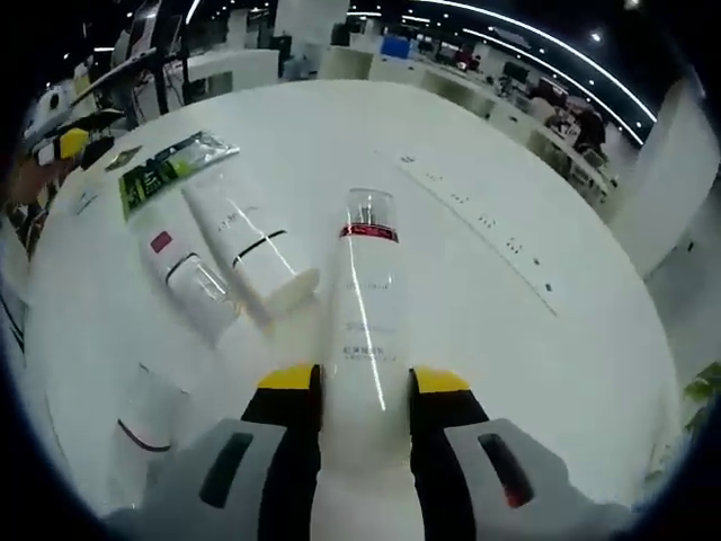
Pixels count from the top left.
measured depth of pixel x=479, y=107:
2.560 m
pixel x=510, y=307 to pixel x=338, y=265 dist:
0.154 m
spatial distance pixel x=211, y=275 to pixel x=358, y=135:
0.276 m
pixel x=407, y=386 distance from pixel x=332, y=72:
3.674 m
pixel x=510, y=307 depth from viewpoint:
0.178 m
